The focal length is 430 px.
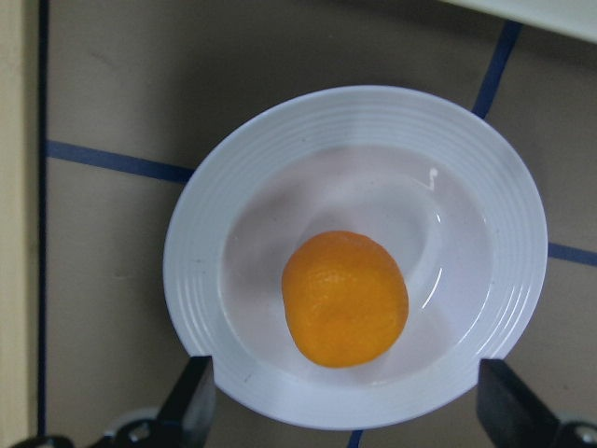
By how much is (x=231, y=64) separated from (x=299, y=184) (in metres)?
0.093

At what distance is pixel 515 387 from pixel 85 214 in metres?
0.294

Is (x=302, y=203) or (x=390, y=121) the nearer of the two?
(x=390, y=121)

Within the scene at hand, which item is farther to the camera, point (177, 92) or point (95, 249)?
point (95, 249)

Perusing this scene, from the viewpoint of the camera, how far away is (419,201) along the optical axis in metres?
0.307

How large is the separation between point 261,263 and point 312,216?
5.0cm

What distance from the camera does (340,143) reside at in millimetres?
274

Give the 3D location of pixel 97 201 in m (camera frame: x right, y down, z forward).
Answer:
(-0.147, -0.018, 0.312)

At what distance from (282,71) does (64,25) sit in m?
0.141

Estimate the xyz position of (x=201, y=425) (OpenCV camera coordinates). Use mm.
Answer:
(-31, 61, 133)

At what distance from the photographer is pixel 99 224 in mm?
317

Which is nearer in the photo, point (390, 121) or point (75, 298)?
point (390, 121)

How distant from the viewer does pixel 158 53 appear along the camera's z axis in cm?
28.6

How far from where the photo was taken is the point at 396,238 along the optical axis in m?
0.317

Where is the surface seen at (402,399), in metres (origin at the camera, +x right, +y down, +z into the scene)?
(0.076, 0.130, 0.325)

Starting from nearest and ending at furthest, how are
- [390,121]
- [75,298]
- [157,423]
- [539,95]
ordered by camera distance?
[157,423], [390,121], [539,95], [75,298]

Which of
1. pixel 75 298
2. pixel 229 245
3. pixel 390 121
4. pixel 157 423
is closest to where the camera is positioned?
pixel 157 423

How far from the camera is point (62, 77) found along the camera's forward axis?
286 mm

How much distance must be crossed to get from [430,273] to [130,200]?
227mm

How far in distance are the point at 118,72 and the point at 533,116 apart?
29.4cm

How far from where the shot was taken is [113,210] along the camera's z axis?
0.314 metres

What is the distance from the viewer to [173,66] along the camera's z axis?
0.291 meters

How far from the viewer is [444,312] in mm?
326
